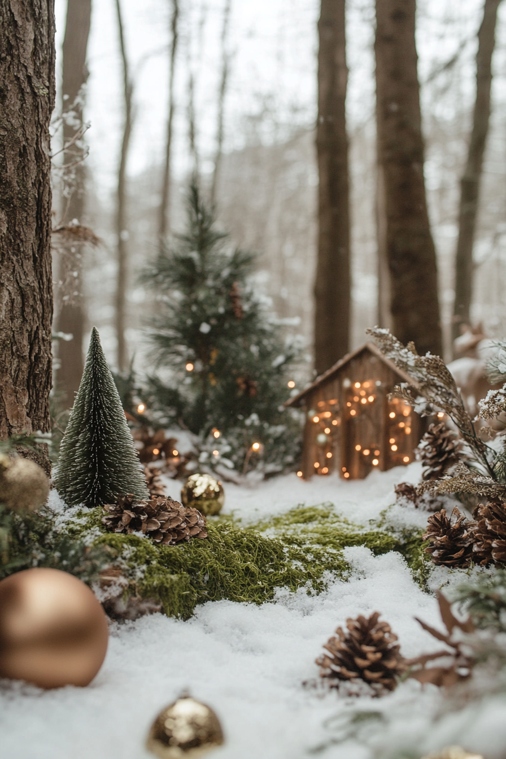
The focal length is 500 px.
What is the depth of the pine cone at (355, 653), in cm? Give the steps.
Opposite edges: (315, 660), (405, 660)
Actual size ≈ 26.3 cm
Size in pixels = 405 - 315 = 90 px
Distance from the camera = focal length × actual size / size in pixels = 500 × 26.3 / 90 = 146.1 cm
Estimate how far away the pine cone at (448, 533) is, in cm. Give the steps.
Opposite edges: (455, 507), (455, 566)
Actual size ≈ 24.6 cm
Size in pixels = 566 - 507 = 59 px
Distance from the camera = focal length × actual size / size in pixels = 500 × 24.6 / 59 = 208.5 cm
